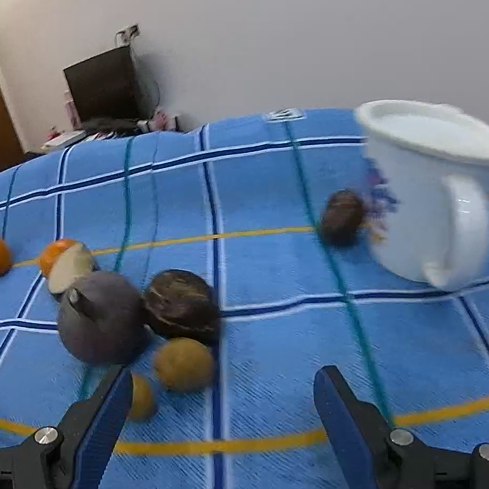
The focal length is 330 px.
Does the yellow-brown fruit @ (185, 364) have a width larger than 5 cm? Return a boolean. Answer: False
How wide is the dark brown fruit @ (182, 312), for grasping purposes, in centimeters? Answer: 4
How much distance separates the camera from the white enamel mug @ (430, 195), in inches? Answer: 5
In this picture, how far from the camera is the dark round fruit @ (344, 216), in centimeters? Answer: 20
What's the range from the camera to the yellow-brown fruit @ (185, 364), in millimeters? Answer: 148
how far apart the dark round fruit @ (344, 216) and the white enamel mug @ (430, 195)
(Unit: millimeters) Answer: 69
